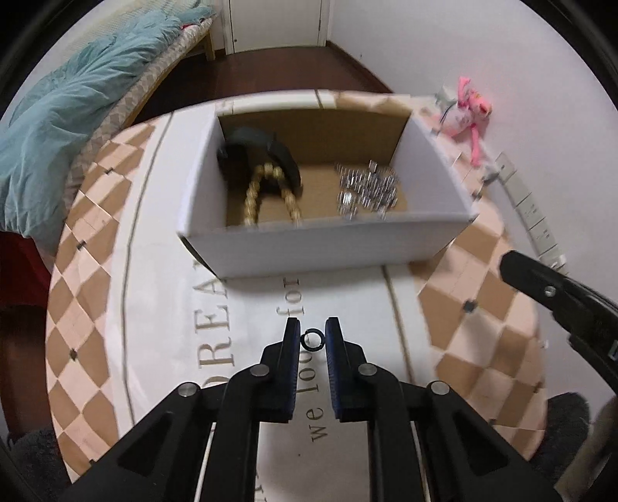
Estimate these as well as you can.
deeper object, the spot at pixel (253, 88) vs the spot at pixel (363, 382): spot at pixel (253, 88)
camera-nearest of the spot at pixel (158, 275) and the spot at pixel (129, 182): spot at pixel (158, 275)
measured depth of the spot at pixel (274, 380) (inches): 3.0
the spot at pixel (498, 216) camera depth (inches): 8.6
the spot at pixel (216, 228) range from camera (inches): 6.3
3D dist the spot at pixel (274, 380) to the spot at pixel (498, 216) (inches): 11.6
